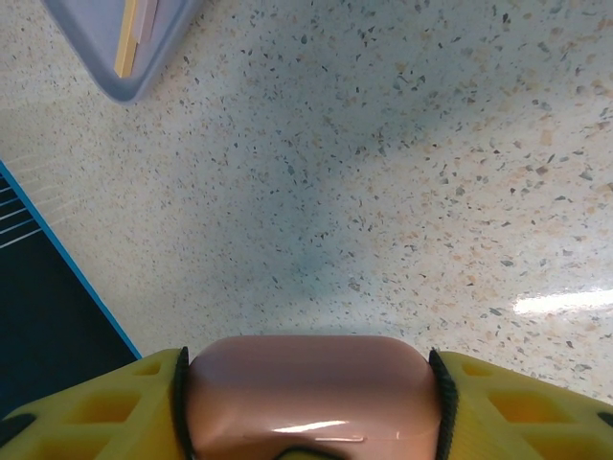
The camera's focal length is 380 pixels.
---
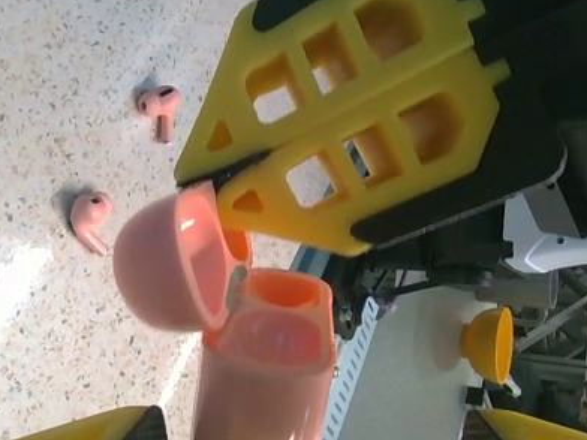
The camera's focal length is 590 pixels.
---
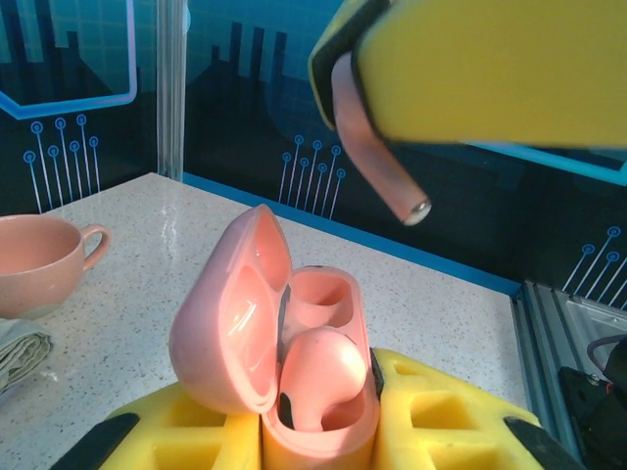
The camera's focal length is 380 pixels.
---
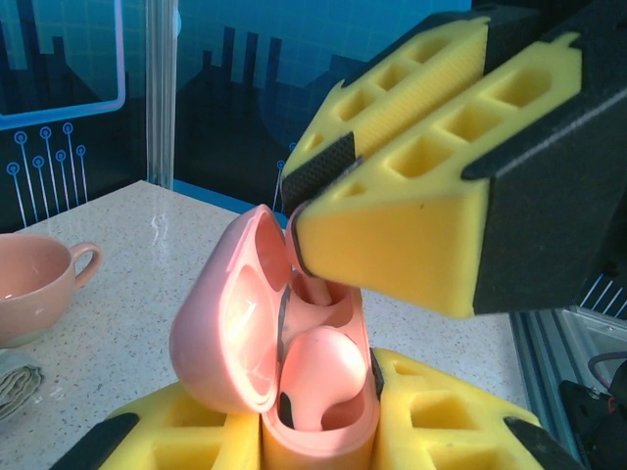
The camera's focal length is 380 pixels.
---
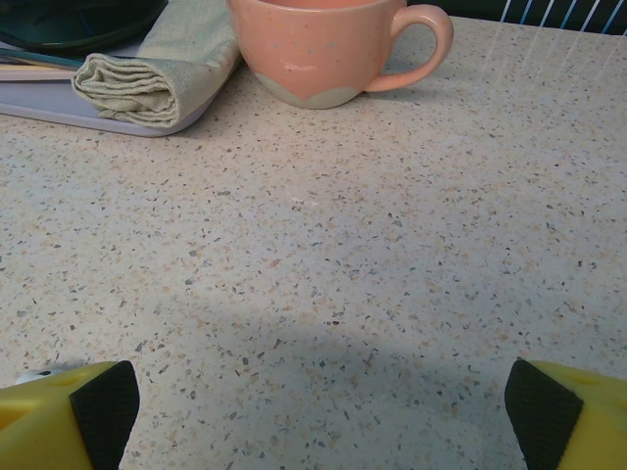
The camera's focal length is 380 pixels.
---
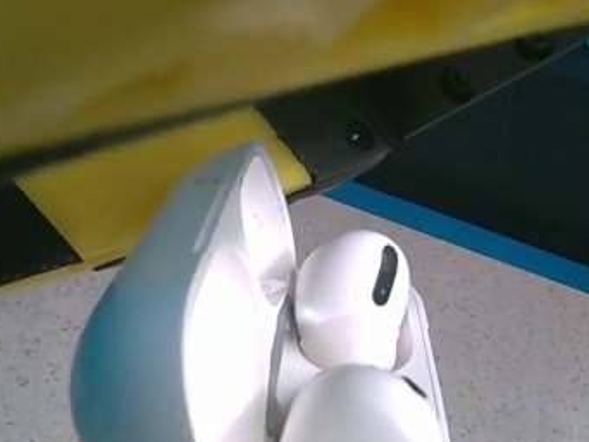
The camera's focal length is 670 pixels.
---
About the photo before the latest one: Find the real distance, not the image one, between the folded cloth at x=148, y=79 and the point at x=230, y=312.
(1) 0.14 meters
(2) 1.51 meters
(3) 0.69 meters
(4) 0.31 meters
(1) 0.14 meters
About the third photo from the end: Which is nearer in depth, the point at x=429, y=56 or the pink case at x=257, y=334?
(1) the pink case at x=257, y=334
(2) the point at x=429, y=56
(1) the pink case at x=257, y=334
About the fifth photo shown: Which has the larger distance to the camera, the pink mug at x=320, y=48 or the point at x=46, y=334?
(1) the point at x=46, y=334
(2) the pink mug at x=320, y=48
(2) the pink mug at x=320, y=48
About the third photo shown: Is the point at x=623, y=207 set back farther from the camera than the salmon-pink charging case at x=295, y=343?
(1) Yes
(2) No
(1) Yes
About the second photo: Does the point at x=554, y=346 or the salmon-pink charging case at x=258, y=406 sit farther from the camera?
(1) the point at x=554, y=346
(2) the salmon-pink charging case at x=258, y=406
(1) the point at x=554, y=346
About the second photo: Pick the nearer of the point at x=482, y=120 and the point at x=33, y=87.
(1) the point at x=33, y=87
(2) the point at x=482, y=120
(2) the point at x=482, y=120
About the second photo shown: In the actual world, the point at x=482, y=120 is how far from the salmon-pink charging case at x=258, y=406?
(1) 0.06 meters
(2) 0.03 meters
(1) 0.06 meters
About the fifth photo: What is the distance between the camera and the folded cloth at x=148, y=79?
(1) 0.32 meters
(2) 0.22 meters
(2) 0.22 meters
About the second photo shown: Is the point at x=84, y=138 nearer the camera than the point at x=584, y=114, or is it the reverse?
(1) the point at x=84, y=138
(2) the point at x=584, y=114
(2) the point at x=584, y=114
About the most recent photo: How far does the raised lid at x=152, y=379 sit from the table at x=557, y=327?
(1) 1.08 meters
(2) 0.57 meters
(2) 0.57 meters
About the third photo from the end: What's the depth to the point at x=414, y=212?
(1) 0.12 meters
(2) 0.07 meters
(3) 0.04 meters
(2) 0.07 meters
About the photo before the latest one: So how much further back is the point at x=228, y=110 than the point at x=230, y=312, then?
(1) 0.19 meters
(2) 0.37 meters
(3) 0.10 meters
(3) 0.10 meters
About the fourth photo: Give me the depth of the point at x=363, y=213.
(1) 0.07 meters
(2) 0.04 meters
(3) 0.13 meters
(1) 0.07 meters
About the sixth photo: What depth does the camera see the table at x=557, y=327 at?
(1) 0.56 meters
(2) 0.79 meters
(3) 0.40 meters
(1) 0.56 meters
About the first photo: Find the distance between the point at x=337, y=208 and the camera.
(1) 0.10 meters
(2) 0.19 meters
(2) 0.19 meters
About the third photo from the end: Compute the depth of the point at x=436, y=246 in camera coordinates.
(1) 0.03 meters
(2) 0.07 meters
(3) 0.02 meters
(2) 0.07 meters
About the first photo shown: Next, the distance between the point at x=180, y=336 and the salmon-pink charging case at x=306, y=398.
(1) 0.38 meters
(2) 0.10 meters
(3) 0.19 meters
(1) 0.38 meters
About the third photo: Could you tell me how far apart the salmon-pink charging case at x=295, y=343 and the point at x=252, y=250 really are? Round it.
0.02 meters
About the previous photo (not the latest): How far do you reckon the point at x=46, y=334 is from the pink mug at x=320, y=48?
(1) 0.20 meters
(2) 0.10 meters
(1) 0.20 meters
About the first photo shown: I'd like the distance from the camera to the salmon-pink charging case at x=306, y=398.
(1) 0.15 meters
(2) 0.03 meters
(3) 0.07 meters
(3) 0.07 meters
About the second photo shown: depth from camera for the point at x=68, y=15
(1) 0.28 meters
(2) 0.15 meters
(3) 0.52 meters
(1) 0.28 meters
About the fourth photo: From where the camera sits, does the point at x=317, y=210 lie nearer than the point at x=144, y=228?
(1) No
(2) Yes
(2) Yes
